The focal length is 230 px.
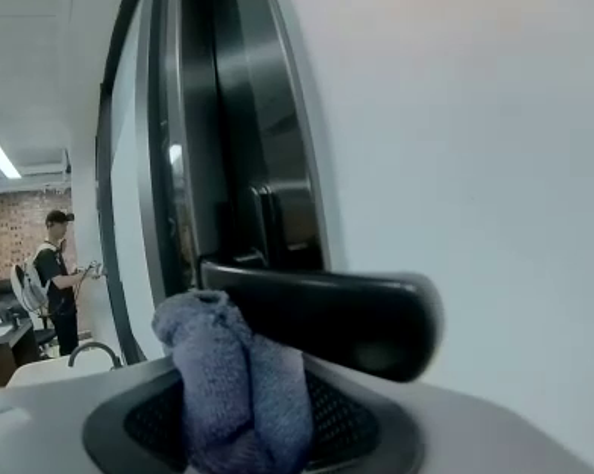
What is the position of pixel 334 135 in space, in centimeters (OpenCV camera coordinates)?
(2.3, -5.9, 12.9)

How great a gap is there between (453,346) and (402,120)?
0.368 feet

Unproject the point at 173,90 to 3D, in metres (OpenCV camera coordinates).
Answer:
(-0.100, -0.127, 0.158)

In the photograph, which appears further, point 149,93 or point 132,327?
point 132,327

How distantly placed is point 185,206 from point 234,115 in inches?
3.14

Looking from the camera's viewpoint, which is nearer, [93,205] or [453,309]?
[453,309]

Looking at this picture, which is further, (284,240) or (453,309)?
(284,240)

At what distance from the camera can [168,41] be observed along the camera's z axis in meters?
0.16

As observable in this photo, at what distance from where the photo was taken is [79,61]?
1.02 meters

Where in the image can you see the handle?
(331, 309)

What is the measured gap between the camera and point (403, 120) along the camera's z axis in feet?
0.34

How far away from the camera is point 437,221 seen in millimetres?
102

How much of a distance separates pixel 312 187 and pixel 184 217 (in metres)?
0.10

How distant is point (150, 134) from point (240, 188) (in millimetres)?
109

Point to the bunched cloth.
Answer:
[234,392]

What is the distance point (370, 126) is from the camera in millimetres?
116

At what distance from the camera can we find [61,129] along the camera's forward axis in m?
1.67

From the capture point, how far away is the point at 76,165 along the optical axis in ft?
6.14

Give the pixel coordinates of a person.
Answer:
(55, 280)

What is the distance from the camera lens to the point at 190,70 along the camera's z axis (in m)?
0.15
